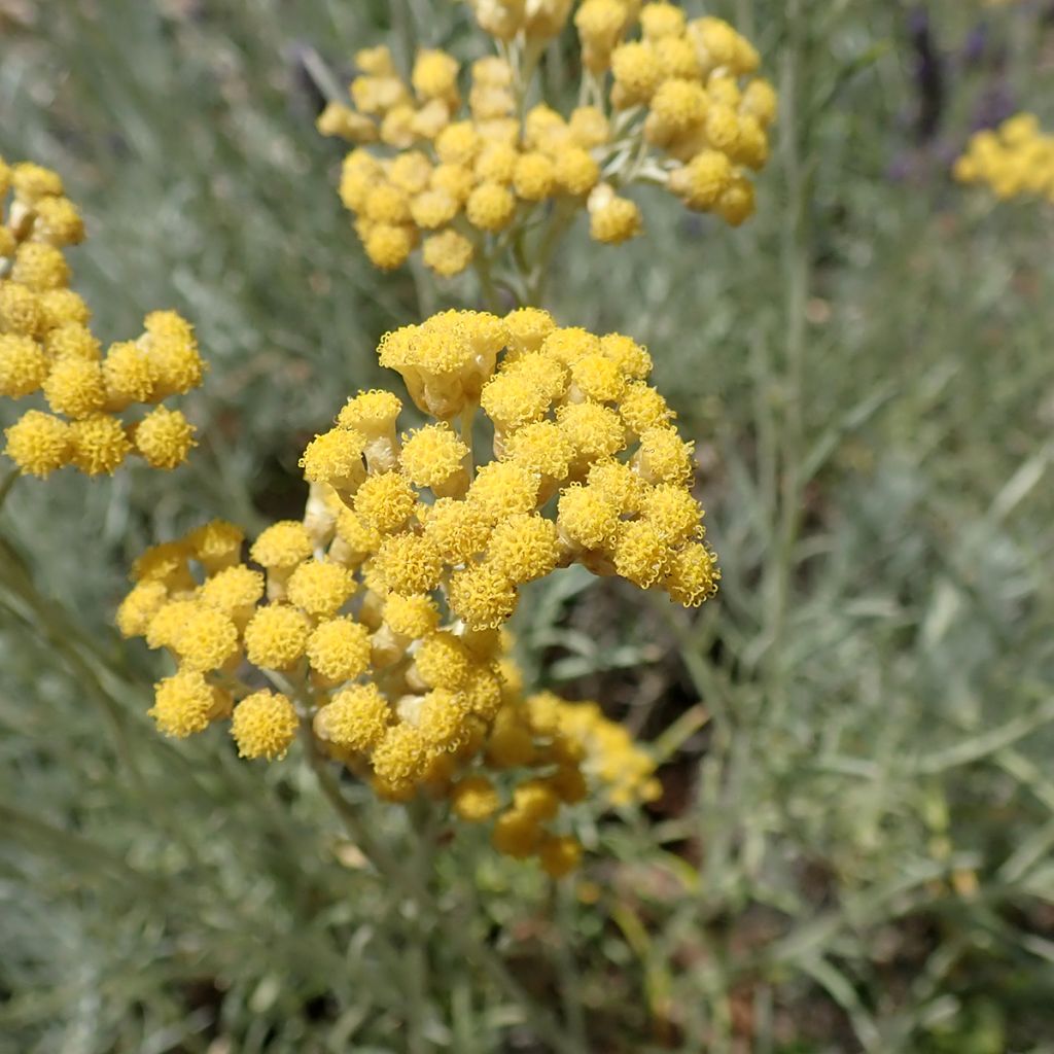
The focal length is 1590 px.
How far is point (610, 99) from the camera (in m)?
0.125
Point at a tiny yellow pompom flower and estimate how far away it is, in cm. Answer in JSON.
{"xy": [186, 704], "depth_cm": 10.0}
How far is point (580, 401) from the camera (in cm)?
9.9
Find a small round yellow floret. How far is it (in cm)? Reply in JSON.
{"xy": [354, 717], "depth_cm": 9.8}
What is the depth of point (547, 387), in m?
0.097
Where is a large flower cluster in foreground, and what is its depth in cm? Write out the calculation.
Position in the image: (438, 574)
Endpoints: (177, 735), (658, 393)
Size in the image = √((658 − 177)² + (735 − 393)²) = 590 px
Real size ≈ 3.7 cm
Distance from the camera = focal length × real size ÷ size in the image = 1590 × 3.7 ÷ 590 = 10.0 cm
